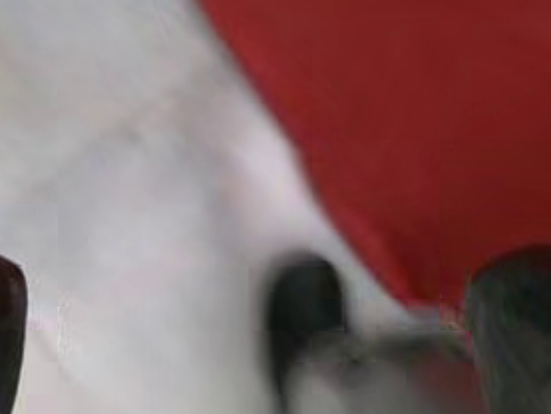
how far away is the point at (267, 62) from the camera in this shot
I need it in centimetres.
59.0 cm
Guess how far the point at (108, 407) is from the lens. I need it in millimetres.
640 mm
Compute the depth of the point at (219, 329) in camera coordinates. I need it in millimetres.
647 mm
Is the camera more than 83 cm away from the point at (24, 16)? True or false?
false
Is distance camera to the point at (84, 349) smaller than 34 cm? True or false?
false
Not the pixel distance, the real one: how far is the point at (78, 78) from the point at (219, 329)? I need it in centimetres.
23.2 cm
